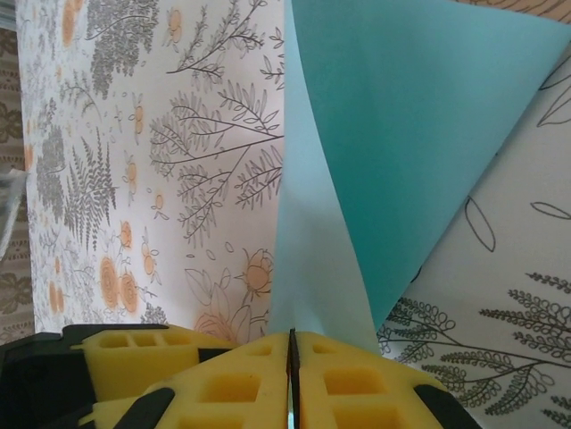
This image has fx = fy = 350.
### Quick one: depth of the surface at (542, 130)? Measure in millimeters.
It's 70 millimeters away.

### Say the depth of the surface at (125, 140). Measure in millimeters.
Its depth is about 229 millimeters.

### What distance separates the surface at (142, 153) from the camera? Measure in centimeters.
That's 21.0 centimeters.

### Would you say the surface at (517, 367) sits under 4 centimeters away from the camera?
no

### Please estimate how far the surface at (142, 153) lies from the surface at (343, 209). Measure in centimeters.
Estimated: 15.5 centimeters.

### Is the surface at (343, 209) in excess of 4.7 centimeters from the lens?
yes

